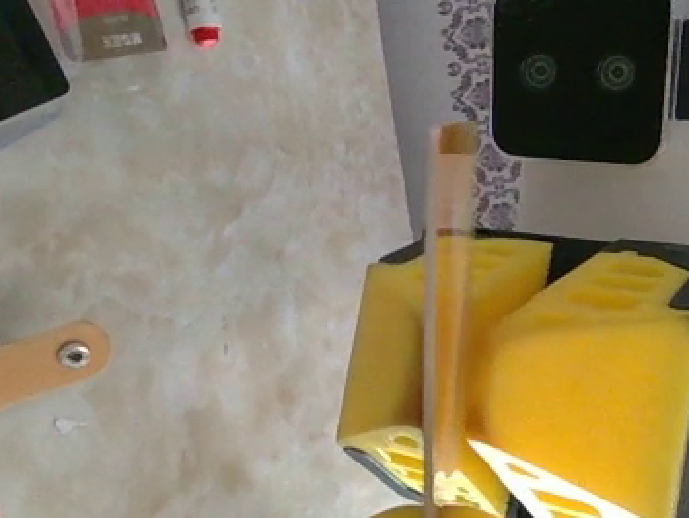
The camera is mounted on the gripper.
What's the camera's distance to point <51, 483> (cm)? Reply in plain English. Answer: Relative to the camera, point <51, 483> sits at a depth of 30 cm.
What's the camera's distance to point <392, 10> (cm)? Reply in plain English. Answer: Relative to the camera, point <392, 10> sits at a depth of 76 cm.
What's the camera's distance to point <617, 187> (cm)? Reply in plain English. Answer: Relative to the camera, point <617, 187> sits at a depth of 18 cm.
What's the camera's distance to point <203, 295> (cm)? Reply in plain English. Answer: Relative to the camera, point <203, 295> sits at a depth of 40 cm.
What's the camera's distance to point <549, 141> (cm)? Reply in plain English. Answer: Relative to the camera, point <549, 141> sits at a depth of 18 cm.
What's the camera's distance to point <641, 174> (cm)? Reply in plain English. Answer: Relative to the camera, point <641, 174> sits at a depth of 18 cm.
